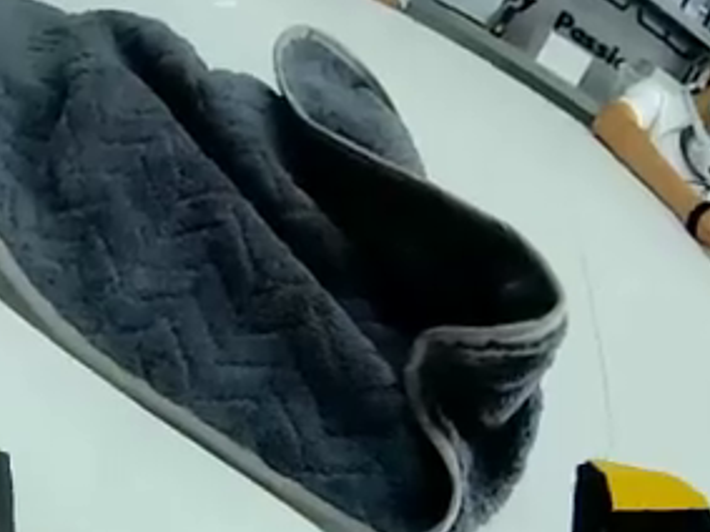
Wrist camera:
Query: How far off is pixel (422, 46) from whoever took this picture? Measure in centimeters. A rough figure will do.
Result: 87 centimeters.
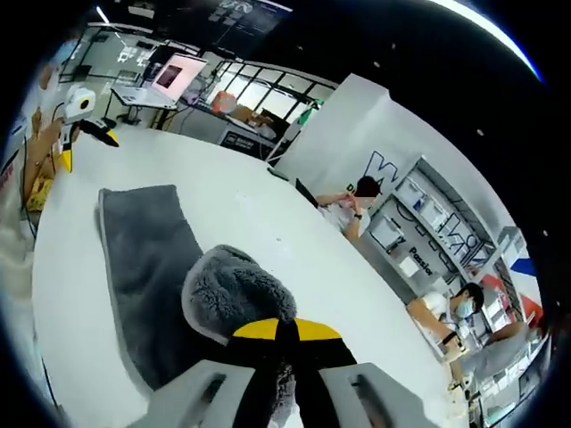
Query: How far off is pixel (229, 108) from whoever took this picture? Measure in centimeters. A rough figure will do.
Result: 237 centimeters.
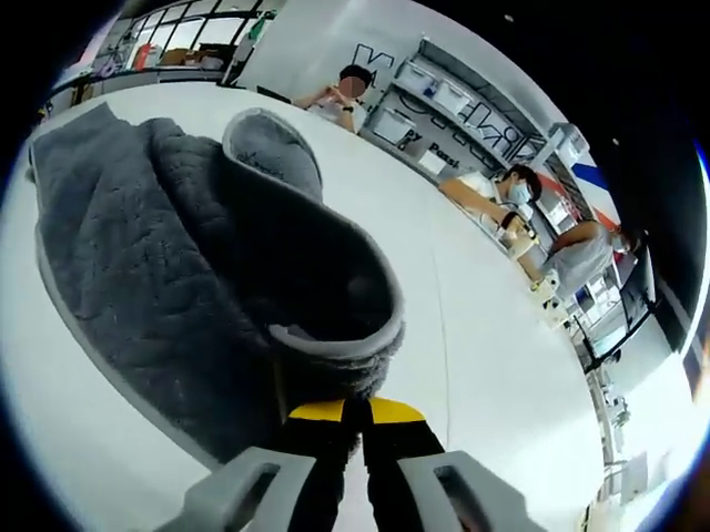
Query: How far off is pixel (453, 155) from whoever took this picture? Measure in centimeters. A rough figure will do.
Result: 244 centimeters.
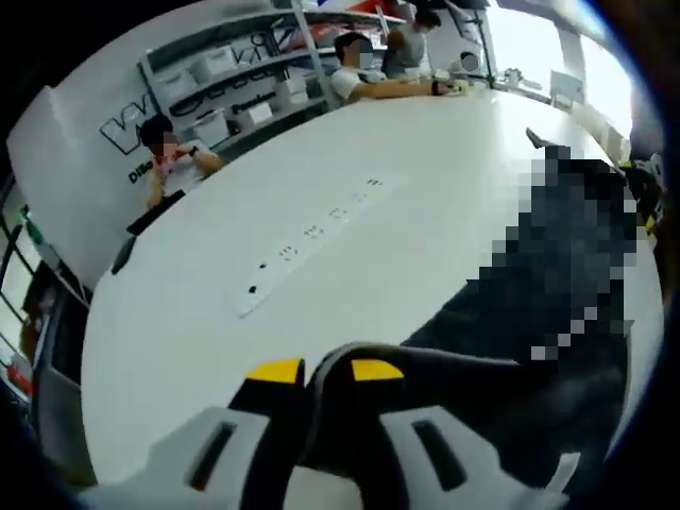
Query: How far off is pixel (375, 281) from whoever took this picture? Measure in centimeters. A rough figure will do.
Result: 20 centimeters.
